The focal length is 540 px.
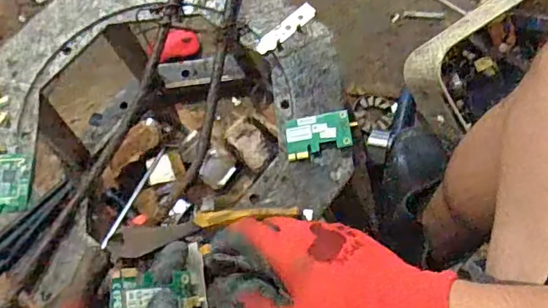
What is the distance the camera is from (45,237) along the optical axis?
527 millimetres

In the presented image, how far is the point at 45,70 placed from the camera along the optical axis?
1.969 feet

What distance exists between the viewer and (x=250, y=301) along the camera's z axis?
0.359 meters

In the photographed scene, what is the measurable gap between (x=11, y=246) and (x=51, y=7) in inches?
10.66

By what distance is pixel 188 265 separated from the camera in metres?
0.423

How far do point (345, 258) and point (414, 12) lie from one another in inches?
29.13

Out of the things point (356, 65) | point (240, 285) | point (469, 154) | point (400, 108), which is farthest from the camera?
point (356, 65)

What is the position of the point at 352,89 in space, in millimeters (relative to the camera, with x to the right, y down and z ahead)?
(140, -114, 936)

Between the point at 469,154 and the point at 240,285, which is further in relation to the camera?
the point at 469,154

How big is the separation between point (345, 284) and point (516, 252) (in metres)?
0.164

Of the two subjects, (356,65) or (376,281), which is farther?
(356,65)

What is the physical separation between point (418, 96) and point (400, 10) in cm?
22.5

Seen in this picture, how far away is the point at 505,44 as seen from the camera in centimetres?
82.4

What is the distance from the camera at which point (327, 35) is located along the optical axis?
0.577 meters

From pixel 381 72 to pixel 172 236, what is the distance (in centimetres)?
59.2

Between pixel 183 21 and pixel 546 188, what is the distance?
413 millimetres

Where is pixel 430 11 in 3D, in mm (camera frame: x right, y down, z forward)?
(290, -263, 957)

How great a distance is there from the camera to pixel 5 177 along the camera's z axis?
0.555 metres

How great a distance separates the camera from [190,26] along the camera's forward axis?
60.7 cm

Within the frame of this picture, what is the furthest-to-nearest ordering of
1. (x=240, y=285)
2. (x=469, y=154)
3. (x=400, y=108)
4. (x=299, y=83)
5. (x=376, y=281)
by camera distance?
(x=400, y=108) > (x=299, y=83) > (x=469, y=154) > (x=240, y=285) > (x=376, y=281)

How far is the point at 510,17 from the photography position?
0.832 meters

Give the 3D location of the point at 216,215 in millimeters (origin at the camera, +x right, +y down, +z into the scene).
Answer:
(-52, 56, 508)
